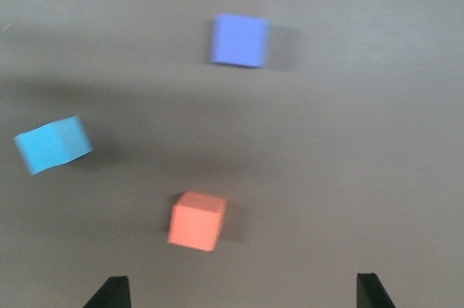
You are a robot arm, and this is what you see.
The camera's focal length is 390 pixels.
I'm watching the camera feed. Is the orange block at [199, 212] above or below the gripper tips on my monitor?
above
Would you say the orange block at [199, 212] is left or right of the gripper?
left
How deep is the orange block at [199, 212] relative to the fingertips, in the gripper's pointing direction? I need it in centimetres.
37.1 centimetres
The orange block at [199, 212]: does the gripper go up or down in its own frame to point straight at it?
down
